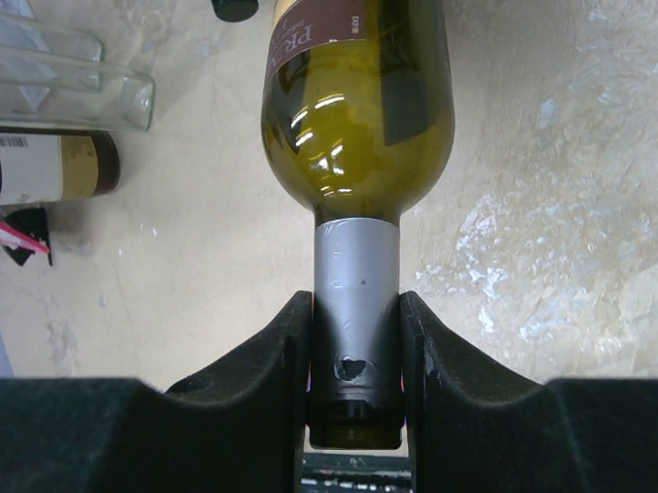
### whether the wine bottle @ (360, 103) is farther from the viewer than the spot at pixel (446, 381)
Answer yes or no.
Yes.

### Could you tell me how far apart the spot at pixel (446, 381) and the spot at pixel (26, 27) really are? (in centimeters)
Approx. 50.4 cm.

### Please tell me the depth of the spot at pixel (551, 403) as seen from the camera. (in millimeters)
Approx. 33 mm.

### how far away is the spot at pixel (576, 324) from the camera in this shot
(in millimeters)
Approx. 245 mm.

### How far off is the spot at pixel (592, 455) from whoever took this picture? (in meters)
Approx. 0.030 m.

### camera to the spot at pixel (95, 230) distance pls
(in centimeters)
Approx. 53.1 cm.

